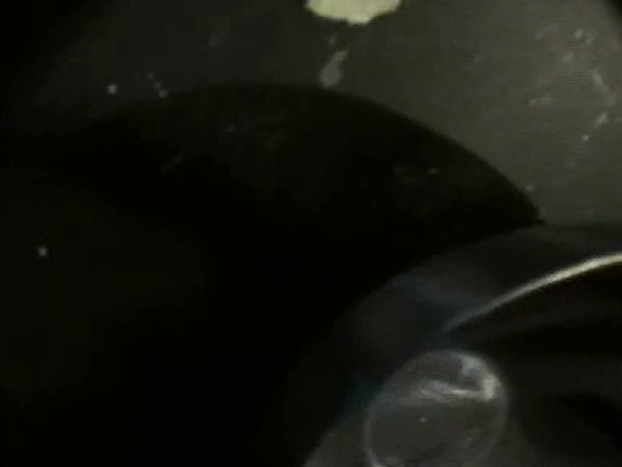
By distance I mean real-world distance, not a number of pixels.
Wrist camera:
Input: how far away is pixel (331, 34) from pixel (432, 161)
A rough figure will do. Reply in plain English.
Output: The direct distance between pixel (432, 161) and pixel (331, 34) works out to 0.03 m.
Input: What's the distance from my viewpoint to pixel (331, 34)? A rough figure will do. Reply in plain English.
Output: The estimated depth of pixel (331, 34) from the camera is 0.21 m.
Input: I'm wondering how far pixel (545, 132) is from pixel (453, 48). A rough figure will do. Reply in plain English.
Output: Taking depth into account, pixel (453, 48) and pixel (545, 132) are 0.03 m apart.
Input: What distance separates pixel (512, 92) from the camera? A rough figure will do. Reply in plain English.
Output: From where the picture was taken, pixel (512, 92) is about 0.22 m away.
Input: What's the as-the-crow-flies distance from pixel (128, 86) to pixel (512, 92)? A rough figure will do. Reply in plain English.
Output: The distance separating pixel (128, 86) and pixel (512, 92) is roughly 0.07 m.
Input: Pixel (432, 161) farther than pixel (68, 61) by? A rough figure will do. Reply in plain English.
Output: The additional distance from the camera to pixel (432, 161), beyond pixel (68, 61), is 0.03 m.
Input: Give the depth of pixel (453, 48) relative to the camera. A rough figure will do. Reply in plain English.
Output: Pixel (453, 48) is at a depth of 0.21 m.
